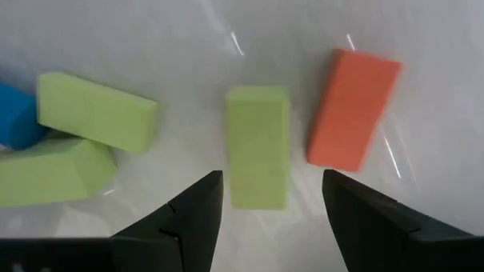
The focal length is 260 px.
The left/right displacement of the yellow-green block at pixel (58, 172) relative to the tool tip is 0.119 m to the left.
The left/right displacement of the blue oblong block at pixel (22, 133) relative to the tool tip is 0.136 m to the left.
The left/right displacement of the green block at pixel (91, 110) relative to the tool tip is 0.099 m to the left.
The left/right displacement of the orange-red block at pixel (365, 73) relative to the tool tip is 0.041 m to the right.
Seen from the wrist camera, the blue oblong block at pixel (22, 133) sits off the gripper axis vertically, at 0.010 m up.
Ignoring sideways offset, the yellow-green block at pixel (58, 172) is ahead of the fingertips along the approach axis by 0.031 m.
